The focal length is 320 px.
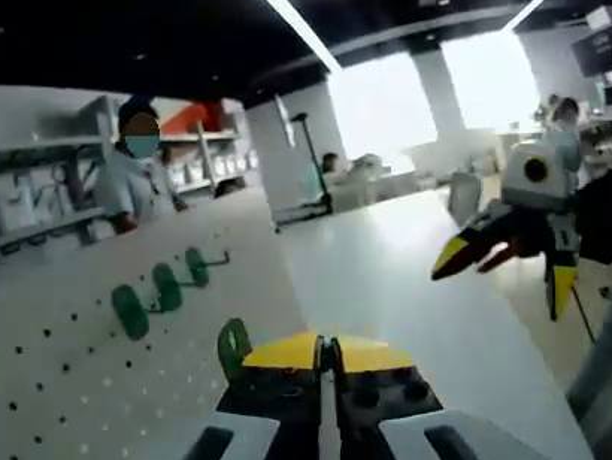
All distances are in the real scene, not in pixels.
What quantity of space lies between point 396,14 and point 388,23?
249 mm

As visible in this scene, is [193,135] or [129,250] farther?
[193,135]

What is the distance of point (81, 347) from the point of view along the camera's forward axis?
16.5 centimetres

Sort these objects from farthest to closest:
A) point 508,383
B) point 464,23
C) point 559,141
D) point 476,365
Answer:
point 464,23
point 476,365
point 508,383
point 559,141

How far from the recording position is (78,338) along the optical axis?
0.164 meters

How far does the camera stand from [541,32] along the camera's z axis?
3819 millimetres

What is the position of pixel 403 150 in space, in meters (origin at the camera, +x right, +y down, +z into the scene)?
(1.679, -1.346, 5.139)

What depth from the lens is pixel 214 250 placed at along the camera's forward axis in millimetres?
349

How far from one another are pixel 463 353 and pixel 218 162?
158.74 inches

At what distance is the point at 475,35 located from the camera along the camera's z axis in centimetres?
430.2

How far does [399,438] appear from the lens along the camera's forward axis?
53mm

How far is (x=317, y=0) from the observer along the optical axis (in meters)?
3.006

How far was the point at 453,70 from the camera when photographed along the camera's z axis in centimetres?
461.7

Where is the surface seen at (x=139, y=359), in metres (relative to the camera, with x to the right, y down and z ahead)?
(-0.130, 0.106, 0.212)

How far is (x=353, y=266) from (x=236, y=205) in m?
0.722

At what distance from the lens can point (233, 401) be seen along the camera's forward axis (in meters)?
0.073

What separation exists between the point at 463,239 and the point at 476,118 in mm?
5604

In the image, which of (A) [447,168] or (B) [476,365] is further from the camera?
(A) [447,168]

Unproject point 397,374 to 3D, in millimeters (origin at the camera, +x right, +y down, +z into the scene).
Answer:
(24, 40, 77)

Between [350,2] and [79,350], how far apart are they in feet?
14.010

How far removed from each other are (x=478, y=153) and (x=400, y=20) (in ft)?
8.723

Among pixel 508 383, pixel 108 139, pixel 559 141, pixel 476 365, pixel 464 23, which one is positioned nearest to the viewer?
pixel 559 141

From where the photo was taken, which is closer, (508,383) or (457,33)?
(508,383)
